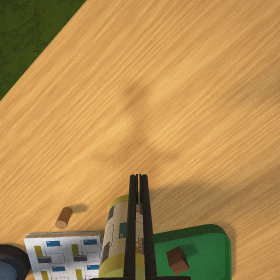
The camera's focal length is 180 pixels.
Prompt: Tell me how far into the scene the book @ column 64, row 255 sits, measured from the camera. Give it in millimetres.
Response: Estimated at 322 mm.

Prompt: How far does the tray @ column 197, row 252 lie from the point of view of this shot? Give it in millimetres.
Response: Roughly 348 mm.

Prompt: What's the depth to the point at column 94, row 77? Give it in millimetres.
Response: About 233 mm.

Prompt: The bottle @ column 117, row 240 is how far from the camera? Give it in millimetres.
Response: Roughly 217 mm.

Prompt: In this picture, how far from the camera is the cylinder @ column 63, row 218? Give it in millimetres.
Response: Around 276 mm.

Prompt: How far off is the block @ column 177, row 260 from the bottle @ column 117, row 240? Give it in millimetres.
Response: Just about 166 mm.

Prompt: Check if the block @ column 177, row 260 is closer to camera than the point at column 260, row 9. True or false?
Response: false

